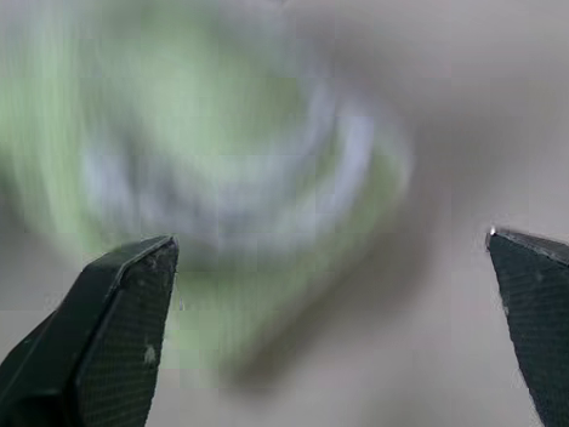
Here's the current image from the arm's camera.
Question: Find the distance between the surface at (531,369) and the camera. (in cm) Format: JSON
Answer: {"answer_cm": 8.4}

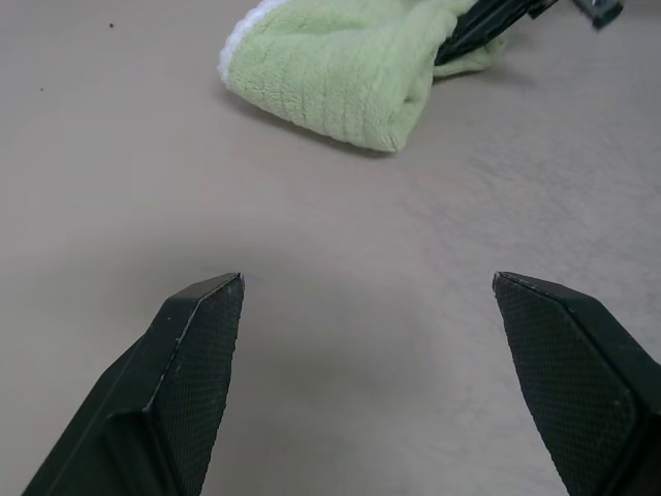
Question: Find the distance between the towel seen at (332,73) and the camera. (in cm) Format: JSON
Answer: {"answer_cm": 19.2}

